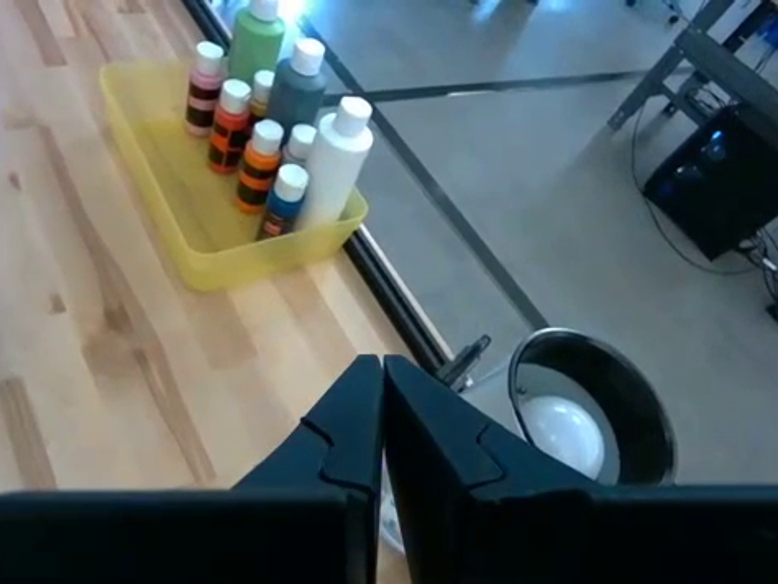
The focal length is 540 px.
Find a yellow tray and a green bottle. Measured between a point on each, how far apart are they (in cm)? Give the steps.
Yellow tray: pixel (207, 230), depth ≈ 53.0 cm
Green bottle: pixel (258, 31), depth ≈ 51.6 cm
Gap in the image plane ≈ 19.8 cm
Depth gap = 53.0 − 51.6 = 1.4 cm
Total distance = √(gap in the image plane² + depth gap²) = √(19.8² + 1.4²) = 19.8 cm
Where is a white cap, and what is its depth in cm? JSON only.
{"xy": [306, 59], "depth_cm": 47.3}
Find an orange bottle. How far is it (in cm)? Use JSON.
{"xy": [233, 105], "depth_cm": 51.3}
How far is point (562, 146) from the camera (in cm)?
254.3
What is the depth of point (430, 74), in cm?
254.0
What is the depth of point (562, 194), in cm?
230.5
